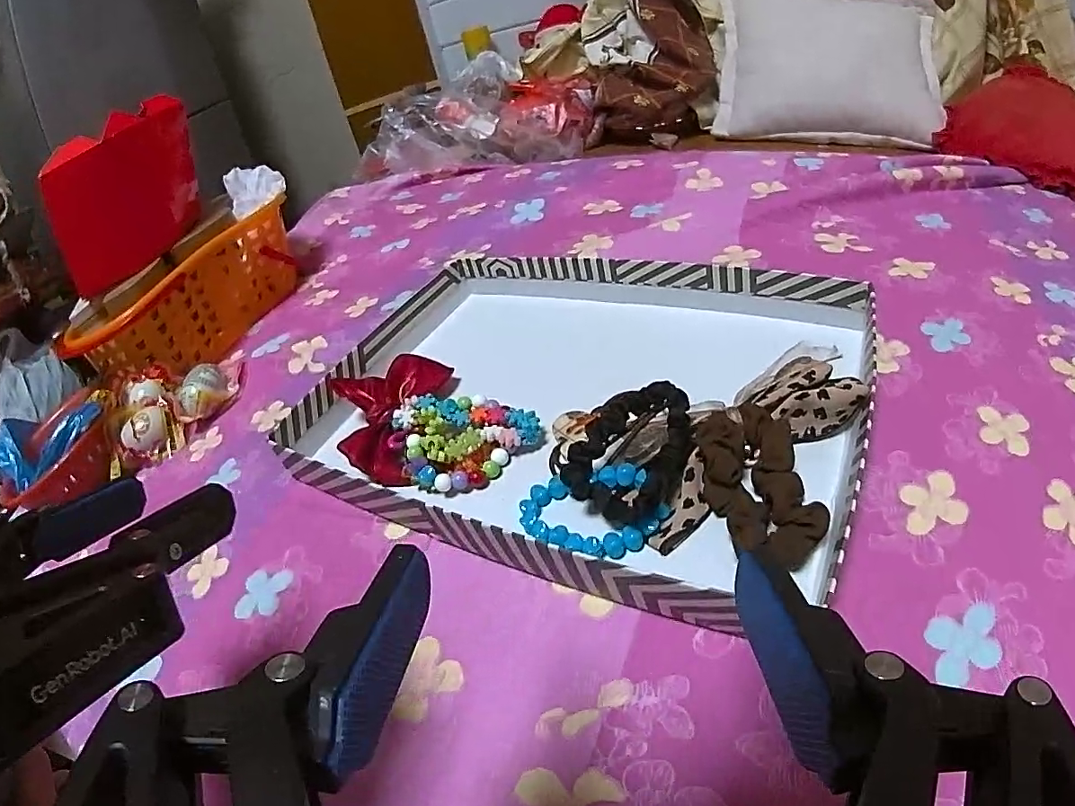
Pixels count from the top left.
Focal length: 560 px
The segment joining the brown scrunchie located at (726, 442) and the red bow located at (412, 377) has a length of 21.1 centimeters.
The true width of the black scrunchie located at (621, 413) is 7.0 centimeters.
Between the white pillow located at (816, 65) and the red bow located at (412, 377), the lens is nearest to the red bow.
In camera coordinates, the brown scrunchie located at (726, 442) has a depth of 24.4 centimeters.
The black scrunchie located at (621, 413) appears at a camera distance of 26.8 centimeters.
